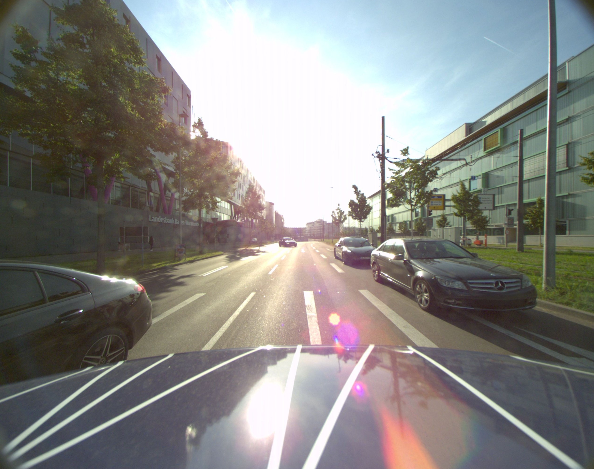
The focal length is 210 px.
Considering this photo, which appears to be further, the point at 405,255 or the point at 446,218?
the point at 446,218

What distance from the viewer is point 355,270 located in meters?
9.94

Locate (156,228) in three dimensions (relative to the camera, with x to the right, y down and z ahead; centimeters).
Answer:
(-1920, -78, 2964)

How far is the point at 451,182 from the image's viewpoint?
53.4 metres

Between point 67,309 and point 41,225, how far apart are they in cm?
2269

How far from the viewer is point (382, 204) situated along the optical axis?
52.1ft

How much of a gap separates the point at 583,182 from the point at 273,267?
57.2 ft

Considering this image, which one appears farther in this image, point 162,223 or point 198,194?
point 162,223

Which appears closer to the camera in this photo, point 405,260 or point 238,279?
point 405,260

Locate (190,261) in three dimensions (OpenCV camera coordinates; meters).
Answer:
(-7.39, 1.91, 14.92)

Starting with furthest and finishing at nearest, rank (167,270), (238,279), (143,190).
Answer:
1. (143,190)
2. (167,270)
3. (238,279)

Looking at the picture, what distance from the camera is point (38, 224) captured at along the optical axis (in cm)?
1644

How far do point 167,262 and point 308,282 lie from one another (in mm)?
11512

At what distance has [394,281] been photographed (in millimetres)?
5266

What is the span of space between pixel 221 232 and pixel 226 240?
8.37 feet

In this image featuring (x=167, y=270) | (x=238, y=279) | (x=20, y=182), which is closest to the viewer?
(x=238, y=279)

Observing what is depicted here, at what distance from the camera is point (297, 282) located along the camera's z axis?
302 inches

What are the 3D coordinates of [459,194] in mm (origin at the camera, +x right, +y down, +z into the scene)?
(16232, -3966, 21122)

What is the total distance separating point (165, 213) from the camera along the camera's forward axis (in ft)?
105

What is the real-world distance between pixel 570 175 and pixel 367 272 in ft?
137

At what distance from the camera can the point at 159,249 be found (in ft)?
91.0

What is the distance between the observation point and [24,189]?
17.2 meters

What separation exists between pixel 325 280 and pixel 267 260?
308 inches
